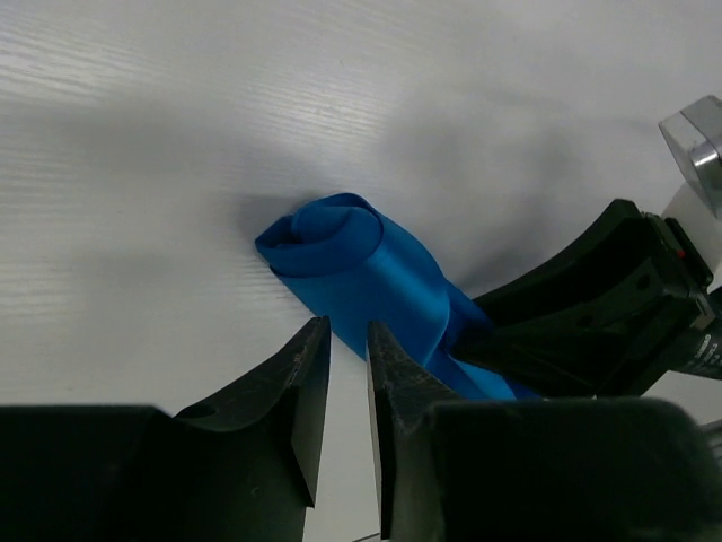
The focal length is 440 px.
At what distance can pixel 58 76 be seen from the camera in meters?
0.175

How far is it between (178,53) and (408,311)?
15.8cm

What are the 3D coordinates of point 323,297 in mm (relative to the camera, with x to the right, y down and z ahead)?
(-21, 10, 224)

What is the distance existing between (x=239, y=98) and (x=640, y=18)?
11.81 inches

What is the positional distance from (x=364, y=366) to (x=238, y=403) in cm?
22.6

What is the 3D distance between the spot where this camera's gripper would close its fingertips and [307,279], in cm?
7.3

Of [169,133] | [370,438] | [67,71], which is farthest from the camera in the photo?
[370,438]

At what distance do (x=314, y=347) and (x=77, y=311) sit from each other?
154 mm

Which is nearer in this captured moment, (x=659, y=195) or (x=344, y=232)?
(x=344, y=232)

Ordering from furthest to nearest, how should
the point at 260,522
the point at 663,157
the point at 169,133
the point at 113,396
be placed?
the point at 663,157
the point at 113,396
the point at 169,133
the point at 260,522

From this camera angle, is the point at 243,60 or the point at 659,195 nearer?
the point at 243,60

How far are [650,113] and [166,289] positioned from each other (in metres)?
0.386

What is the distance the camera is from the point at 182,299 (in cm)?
22.6

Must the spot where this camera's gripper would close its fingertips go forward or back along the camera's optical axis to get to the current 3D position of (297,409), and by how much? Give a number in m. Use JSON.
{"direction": "back", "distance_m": 0.073}

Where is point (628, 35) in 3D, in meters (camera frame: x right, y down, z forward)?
(0.192, -0.175, 0.317)

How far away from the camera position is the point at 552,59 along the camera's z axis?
11.47 inches

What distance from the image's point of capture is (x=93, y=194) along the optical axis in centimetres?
19.3

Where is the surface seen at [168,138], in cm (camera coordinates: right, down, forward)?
(-9.0, -6.4, 20.1)

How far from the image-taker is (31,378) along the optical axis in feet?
0.664

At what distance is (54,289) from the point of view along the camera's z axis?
0.197m

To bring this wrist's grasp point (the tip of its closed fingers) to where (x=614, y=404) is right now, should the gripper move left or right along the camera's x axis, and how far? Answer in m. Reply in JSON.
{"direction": "right", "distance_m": 0.025}

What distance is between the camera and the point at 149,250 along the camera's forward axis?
8.33 inches

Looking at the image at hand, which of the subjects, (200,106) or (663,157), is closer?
(200,106)

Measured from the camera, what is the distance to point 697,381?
0.568 meters

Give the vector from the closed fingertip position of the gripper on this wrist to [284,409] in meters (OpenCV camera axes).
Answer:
(-0.008, 0.006, -0.075)

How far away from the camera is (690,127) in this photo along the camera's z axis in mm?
190

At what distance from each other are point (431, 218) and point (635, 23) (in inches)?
8.44
